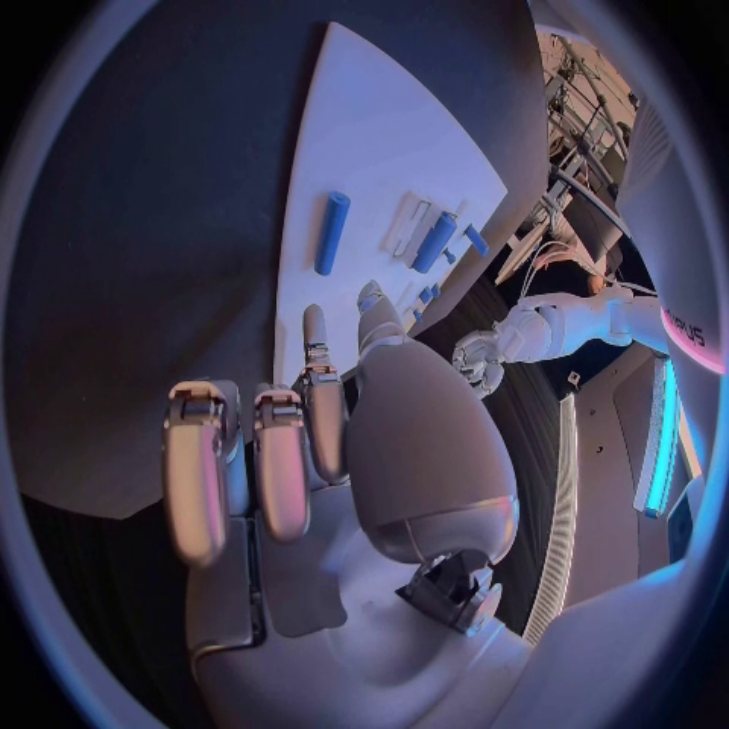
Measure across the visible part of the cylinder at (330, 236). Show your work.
Actual size: about 5.0 cm
Edges: (322, 275), (340, 194)
Size in pixels = sqrt((340 - 322)^2 + (275 - 194)^2) = 83 px
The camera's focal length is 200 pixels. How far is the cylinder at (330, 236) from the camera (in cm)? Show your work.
Distance = focal length * actual size / size in pixels = 200 * 5.0 / 83 = 12.0 cm
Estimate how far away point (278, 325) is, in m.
0.181
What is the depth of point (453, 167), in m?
0.157
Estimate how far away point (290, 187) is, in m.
0.097
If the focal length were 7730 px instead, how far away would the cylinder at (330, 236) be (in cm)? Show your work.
Distance = focal length * actual size / size in pixels = 7730 * 5.0 / 83 = 465.7 cm
